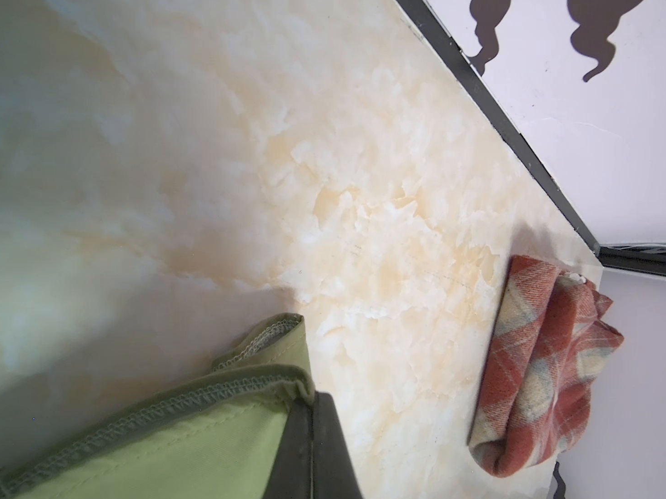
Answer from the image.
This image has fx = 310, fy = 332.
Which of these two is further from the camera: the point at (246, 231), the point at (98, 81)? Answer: the point at (246, 231)
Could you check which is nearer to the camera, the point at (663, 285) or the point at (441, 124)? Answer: the point at (441, 124)
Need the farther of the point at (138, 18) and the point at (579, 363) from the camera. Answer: the point at (579, 363)
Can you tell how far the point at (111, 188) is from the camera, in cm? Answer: 10.3 centimeters
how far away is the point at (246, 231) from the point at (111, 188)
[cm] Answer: 5.5 centimeters
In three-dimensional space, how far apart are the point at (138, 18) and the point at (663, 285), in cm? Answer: 81.7 centimeters
